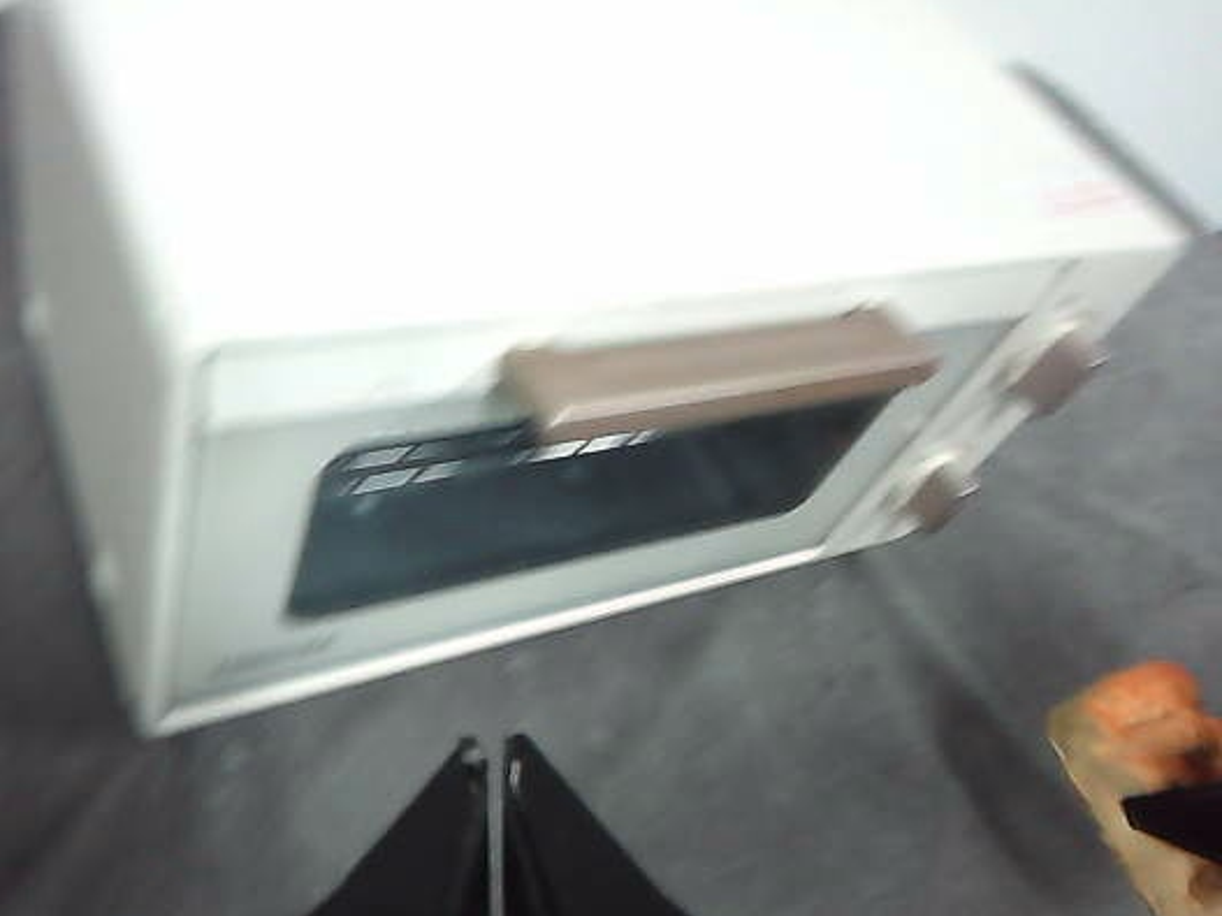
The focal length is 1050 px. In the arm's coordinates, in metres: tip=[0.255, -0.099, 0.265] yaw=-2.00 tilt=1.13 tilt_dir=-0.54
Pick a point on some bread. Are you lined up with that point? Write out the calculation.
Bread: at (1142, 759)
Spot straight below the gripper: below the picture
Gap right in the picture ~ 0.268 m
Gap up in the picture ~ 0.121 m
Picture right, in the arm's axes = (cos(yaw), sin(yaw)) = (cos(-2.00), sin(-2.00)) = (-0.416, -0.909)
Picture up, in the arm's axes = (-sin(yaw), cos(yaw)) = (0.909, -0.416)
Move = gap right * picture right + gap up * picture up = 0.268 * (-0.416, -0.909) + 0.121 * (0.909, -0.416) = (-0.001, -0.294) m
Goal = tip + move = (0.255, -0.099) + (-0.001, -0.294) = (0.254, -0.393) m
Distance to move = sqrt((-0.001)**2 + (-0.294)**2) = 0.294 m
Lined up (within 0.02 m)? 0.294 >= 0.02, so no
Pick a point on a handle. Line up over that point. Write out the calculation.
Handle: at (724, 374)
Spot straight below the gripper: below the picture
Gap right in the picture ~ 0.072 m
Gap up in the picture ~ 0.145 m
Picture right, in the arm's axes = (cos(yaw), sin(yaw)) = (cos(-2.00), sin(-2.00)) = (-0.416, -0.909)
Picture up, in the arm's axes = (-sin(yaw), cos(yaw)) = (0.909, -0.416)
Move = gap right * picture right + gap up * picture up = 0.072 * (-0.416, -0.909) + 0.145 * (0.909, -0.416) = (0.102, -0.126) m
Goal = tip + move = (0.255, -0.099) + (0.102, -0.126) = (0.357, -0.225) m
Distance to move = sqrt(0.102**2 + (-0.126)**2) = 0.162 m
Lined up before the move (within 0.02 m)? 0.162 >= 0.02, so no
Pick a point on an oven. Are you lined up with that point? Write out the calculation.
Oven: at (550, 168)
Spot straight below the gripper: below the picture
Gap right in the picture ~ 0.021 m
Gap up in the picture ~ 0.195 m
Picture right, in the arm's axes = (cos(yaw), sin(yaw)) = (cos(-2.00), sin(-2.00)) = (-0.416, -0.909)
Picture up, in the arm's axes = (-sin(yaw), cos(yaw)) = (0.909, -0.416)
Move = gap right * picture right + gap up * picture up = 0.021 * (-0.416, -0.909) + 0.195 * (0.909, -0.416) = (0.169, -0.100) m
Goal = tip + move = (0.255, -0.099) + (0.169, -0.100) = (0.424, -0.199) m
Distance to move = sqrt(0.169**2 + (-0.100)**2) = 0.196 m
Lined up (within 0.02 m)? 0.196 >= 0.02, so no
